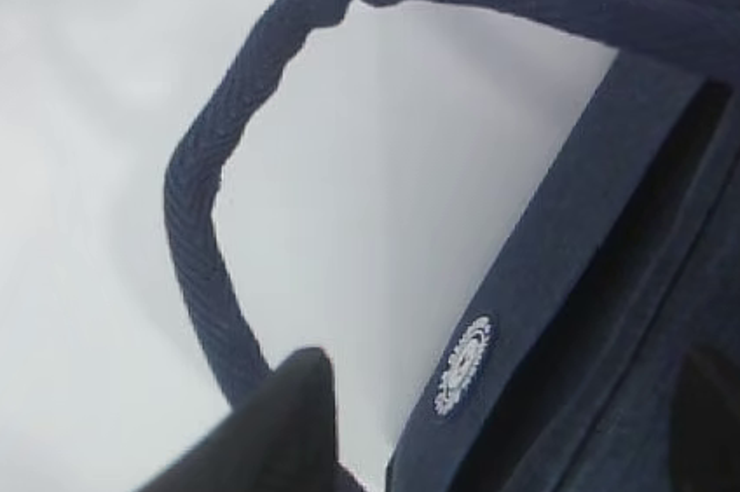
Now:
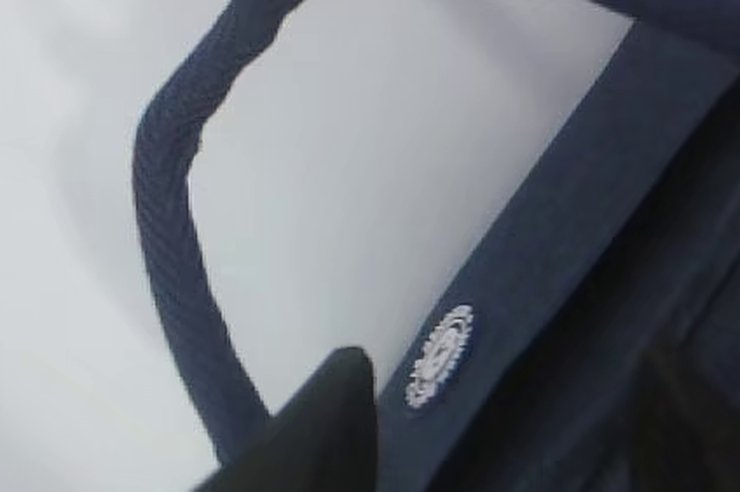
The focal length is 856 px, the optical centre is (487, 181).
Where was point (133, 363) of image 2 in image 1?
[187, 397]
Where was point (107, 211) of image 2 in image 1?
[152, 257]
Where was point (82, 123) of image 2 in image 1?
[124, 177]
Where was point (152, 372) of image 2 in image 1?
[205, 404]
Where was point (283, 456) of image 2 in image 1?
on the gripper
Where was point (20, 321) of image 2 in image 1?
[81, 366]
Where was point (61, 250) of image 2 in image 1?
[114, 296]
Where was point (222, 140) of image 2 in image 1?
[252, 182]
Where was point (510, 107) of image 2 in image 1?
[516, 126]
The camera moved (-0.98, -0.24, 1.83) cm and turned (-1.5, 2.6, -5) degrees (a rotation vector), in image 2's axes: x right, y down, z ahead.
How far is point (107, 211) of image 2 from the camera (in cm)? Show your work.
Same point in image 1: (152, 257)
Lens distortion: small
With the camera's turn undone = (152, 257) rotated by (1.5, -2.6, 5) degrees = (102, 204)
Parallax in y = 204 − 211 = -7 px, too small to triangulate
Depth by eye ≈ 31.5 cm
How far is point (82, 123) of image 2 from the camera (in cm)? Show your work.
Same point in image 1: (124, 177)
Lens distortion: small
With the camera's turn undone = (124, 177) rotated by (1.5, -2.6, 5) degrees = (80, 120)
Parallax in y = 120 − 123 = -3 px, too small to triangulate
Depth by eye ≈ 31.3 cm
